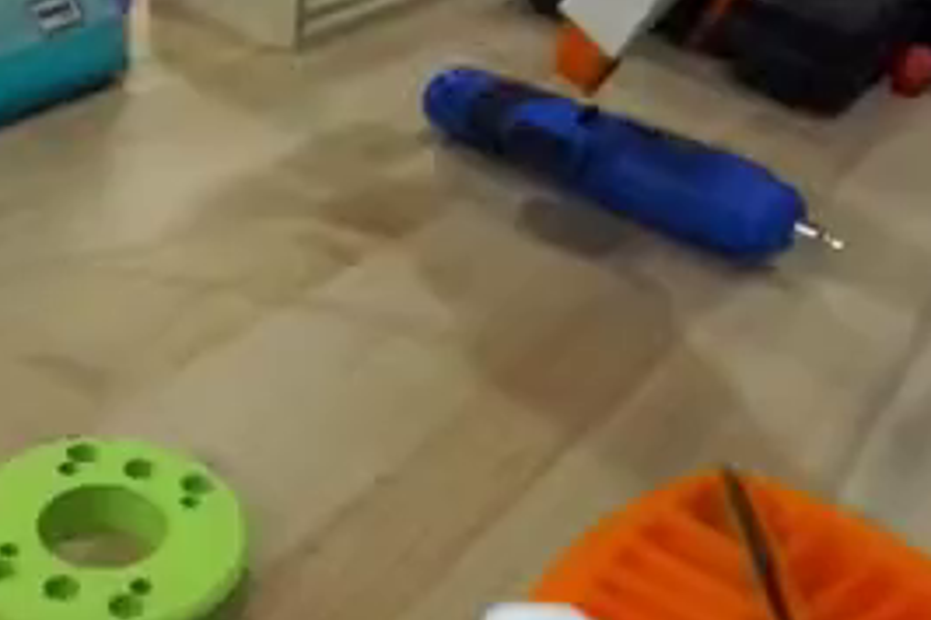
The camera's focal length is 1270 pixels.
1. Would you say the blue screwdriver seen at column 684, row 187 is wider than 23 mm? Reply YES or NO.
YES
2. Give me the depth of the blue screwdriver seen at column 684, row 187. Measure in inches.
24.2 in
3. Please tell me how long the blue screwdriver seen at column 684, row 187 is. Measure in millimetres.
229 mm
